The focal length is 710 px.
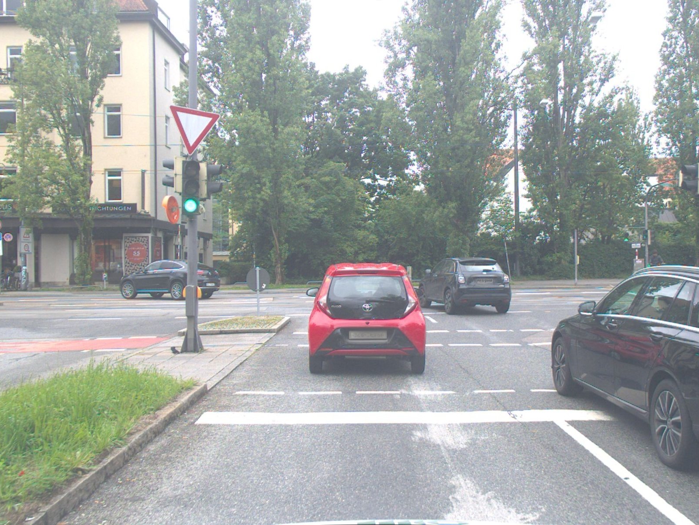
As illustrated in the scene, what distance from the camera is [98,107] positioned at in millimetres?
44865

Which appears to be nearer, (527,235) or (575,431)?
(575,431)

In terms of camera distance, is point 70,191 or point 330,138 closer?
point 70,191

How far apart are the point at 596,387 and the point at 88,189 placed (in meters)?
40.2

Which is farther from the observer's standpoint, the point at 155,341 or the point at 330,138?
the point at 330,138

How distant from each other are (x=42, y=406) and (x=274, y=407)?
241 centimetres

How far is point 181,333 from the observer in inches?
586

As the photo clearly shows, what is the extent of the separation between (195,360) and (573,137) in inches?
1666

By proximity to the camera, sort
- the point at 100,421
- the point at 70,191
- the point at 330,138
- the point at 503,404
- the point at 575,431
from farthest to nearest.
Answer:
the point at 330,138 → the point at 70,191 → the point at 503,404 → the point at 575,431 → the point at 100,421

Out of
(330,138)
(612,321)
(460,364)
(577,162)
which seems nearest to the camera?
(612,321)

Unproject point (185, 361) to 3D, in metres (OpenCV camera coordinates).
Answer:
(-2.61, 1.49, 11.34)

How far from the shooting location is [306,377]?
362 inches

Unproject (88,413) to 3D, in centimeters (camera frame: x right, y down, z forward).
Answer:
(-202, 111, 554)

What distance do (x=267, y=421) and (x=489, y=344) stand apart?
686 cm

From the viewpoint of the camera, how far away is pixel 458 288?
18939 millimetres

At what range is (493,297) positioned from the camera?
18.9m

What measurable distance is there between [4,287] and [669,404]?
4518 cm

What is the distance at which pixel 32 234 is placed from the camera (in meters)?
44.5

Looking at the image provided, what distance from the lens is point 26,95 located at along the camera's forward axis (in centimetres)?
4140

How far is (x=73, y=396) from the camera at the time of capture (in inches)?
223

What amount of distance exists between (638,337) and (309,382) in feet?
14.0

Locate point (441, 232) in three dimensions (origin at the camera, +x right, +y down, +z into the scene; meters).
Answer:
(6.43, -1.96, 49.18)

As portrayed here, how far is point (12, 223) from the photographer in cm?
4805
